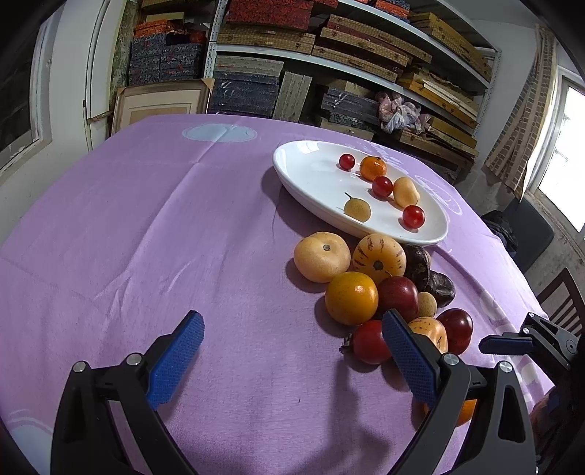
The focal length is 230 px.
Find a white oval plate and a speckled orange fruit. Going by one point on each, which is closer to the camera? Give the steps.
White oval plate: at (309, 172), depth ≈ 31.7 cm
Speckled orange fruit: at (352, 292), depth ≈ 14.0 cm
Compare the depths: 14.0 < 31.7
Answer: speckled orange fruit
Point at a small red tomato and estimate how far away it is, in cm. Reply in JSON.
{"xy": [413, 215], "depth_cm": 25.5}
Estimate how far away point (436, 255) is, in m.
0.258
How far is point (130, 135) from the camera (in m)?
0.358
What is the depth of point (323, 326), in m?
0.156
